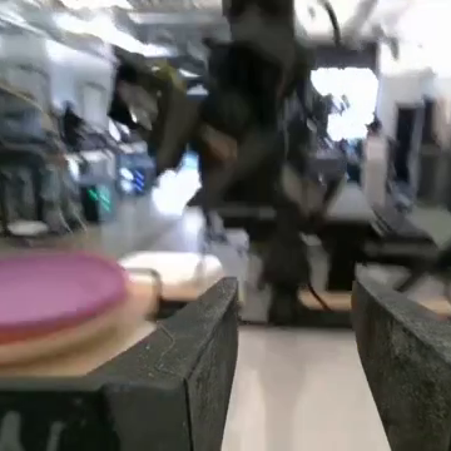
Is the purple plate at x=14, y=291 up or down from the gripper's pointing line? Down.
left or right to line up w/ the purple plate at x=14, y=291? left
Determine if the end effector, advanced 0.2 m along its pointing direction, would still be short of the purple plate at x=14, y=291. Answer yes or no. Yes.
